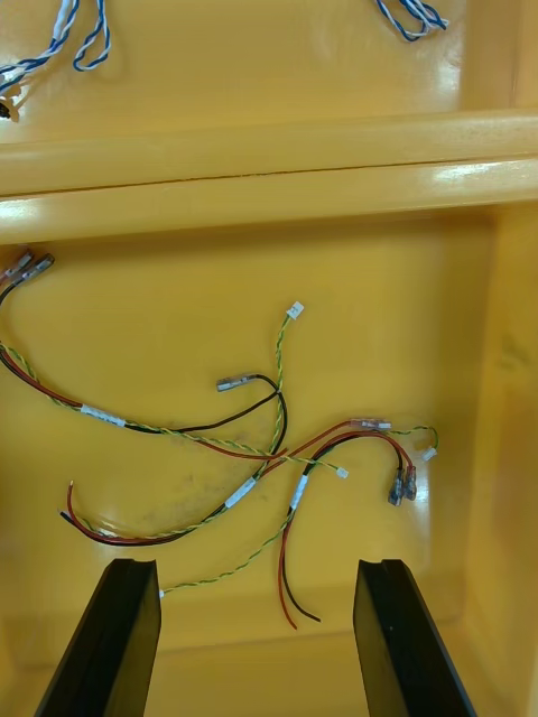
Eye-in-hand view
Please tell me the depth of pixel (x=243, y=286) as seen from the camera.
22.2 centimeters

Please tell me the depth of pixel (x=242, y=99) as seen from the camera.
19.6 centimeters

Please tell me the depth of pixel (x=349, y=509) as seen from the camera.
26.7 centimeters

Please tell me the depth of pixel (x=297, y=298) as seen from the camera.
22.6 centimeters

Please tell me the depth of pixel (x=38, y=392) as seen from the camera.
23.1 centimeters

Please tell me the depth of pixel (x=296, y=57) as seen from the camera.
19.2 centimeters

